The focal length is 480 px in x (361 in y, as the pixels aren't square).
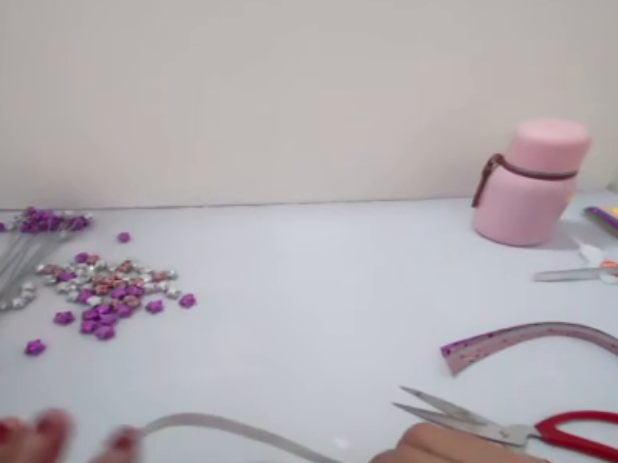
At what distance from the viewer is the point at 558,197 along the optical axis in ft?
1.64

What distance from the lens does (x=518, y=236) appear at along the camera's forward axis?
0.53 m

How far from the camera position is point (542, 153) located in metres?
0.47

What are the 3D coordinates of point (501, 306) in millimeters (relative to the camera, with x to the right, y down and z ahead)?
(163, 83, 446)

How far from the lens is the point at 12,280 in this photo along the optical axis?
42.1 centimetres

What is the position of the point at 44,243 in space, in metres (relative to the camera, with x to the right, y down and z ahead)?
(-0.274, 0.014, 0.476)

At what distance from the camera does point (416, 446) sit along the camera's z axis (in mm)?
268

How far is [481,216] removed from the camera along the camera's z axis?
545 millimetres

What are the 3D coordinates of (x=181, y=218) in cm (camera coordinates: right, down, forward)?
(-15.2, -2.3, 55.3)

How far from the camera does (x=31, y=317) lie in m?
0.39

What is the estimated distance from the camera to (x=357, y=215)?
0.58m

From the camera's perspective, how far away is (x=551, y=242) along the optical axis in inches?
21.44
